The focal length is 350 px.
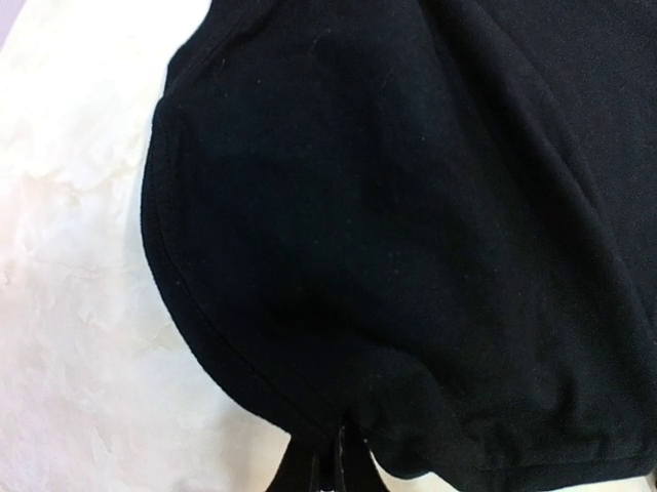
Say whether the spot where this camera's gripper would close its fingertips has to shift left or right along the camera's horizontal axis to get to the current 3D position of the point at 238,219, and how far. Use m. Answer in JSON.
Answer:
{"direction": "left", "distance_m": 0.033}

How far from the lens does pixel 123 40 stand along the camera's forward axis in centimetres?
14.6

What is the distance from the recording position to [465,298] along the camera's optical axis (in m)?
0.12

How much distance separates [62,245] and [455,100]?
18.7 centimetres

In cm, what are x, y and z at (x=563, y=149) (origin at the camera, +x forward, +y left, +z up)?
(12.0, -9.9, 3.8)

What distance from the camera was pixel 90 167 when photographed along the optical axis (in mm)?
137

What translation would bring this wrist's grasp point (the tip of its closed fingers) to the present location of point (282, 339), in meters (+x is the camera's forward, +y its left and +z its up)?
(0.032, 0.016, 0.016)

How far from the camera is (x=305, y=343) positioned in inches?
4.87

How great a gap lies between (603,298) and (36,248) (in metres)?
0.26

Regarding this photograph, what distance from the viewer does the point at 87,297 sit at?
129mm

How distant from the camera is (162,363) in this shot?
12.5cm

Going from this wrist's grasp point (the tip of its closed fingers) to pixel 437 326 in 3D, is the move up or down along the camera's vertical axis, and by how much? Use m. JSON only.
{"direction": "up", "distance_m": 0.022}

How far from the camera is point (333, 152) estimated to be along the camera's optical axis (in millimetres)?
124

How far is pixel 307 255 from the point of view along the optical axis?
0.12 meters

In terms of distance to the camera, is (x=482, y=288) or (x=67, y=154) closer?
(x=482, y=288)

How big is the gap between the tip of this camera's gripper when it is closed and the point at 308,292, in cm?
4.6

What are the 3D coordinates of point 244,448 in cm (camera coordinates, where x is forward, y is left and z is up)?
(12.1, 3.2, -8.3)

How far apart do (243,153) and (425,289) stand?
0.273 feet

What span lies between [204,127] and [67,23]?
0.502 ft

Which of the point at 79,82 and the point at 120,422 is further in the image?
the point at 79,82

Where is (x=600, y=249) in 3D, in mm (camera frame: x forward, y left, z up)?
(112, -112, -4)

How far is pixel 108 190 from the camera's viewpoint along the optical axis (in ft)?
0.44

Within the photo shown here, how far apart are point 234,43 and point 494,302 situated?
0.15 m

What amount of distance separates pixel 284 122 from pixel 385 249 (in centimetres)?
6.1
